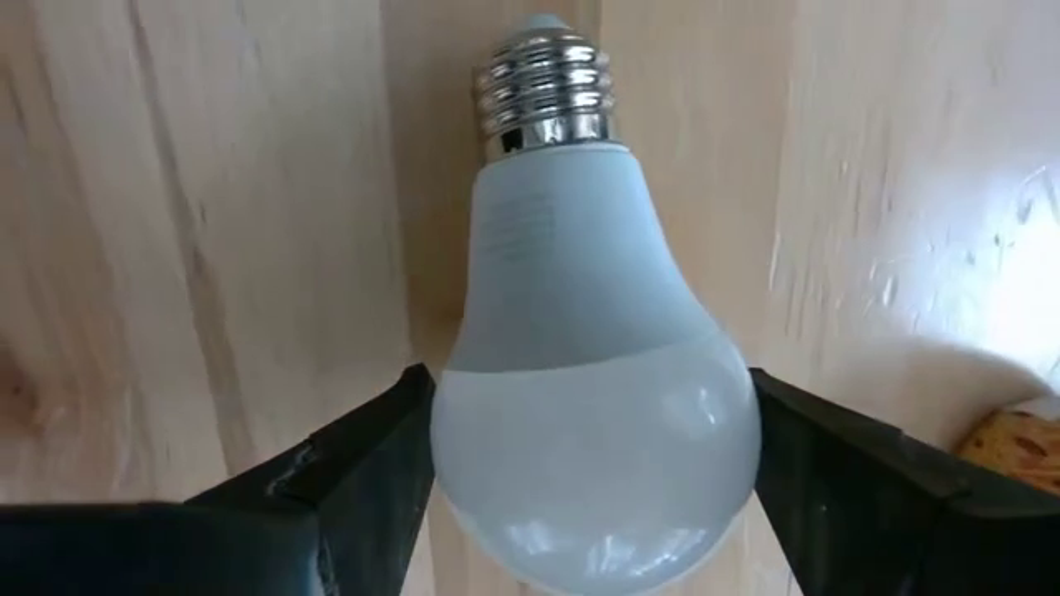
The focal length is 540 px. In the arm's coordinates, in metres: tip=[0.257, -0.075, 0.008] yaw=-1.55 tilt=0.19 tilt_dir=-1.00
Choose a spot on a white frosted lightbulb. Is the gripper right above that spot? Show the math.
White frosted lightbulb: pixel (580, 333)
Where the gripper would land: (592, 392)
Gap right in the picture ≈ -0.009 m
Gap up in the picture ≈ 0.021 m
Picture right, in the arm's axes = (cos(yaw), sin(yaw)) = (cos(-1.55), sin(-1.55)) = (0.021, -1.000)
Picture up, in the arm's axes = (-sin(yaw), cos(yaw)) = (1.000, 0.021)
Move = gap right × picture right + gap up × picture up = -0.009 × (0.021, -1.000) + 0.021 × (1.000, 0.021) = (0.021, 0.009) m
New position = tip + move = (0.257, -0.075) + (0.021, 0.009) = (0.278, -0.066) m
Distance to move = √(0.021² + 0.009²) = 0.023 m
Lined up (within 0.02 m)? 0.023 ≥ 0.02, so no
